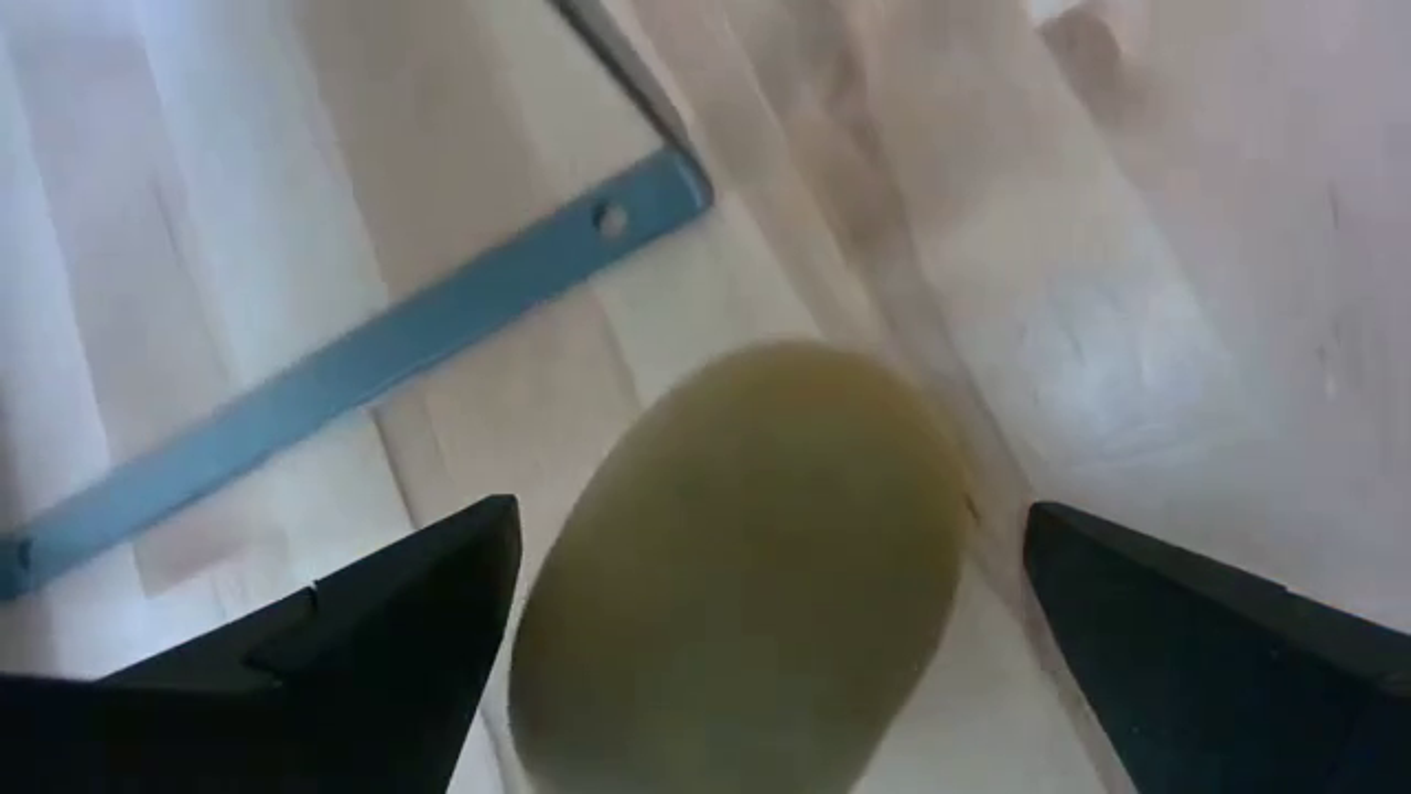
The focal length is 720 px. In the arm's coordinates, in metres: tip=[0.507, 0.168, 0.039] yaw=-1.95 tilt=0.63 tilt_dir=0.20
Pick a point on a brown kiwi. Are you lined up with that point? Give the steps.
Brown kiwi: at (750, 576)
Going straight down, the gripper lands at: (777, 528)
Offset right in the image ≈ -0.002 m
Offset up in the image ≈ -0.007 m
Image right, in the arm's axes = (cos(yaw), sin(yaw)) = (cos(-1.95), sin(-1.95)) = (-0.370, -0.929)
Image up, in the arm's axes = (-sin(yaw), cos(yaw)) = (0.929, -0.370)
Move = offset right × image right + offset up × image up = -0.002 × (-0.370, -0.929) + (-0.007) × (0.929, -0.370) = (-0.006, 0.004) m
Goal = tip + move = (0.507, 0.168) + (-0.006, 0.004) = (0.501, 0.172) m
Length of the move = √((-0.006)² + 0.004²) = 0.007 m
Lined up (within 0.02 m)? 0.007 < 0.02, so yes
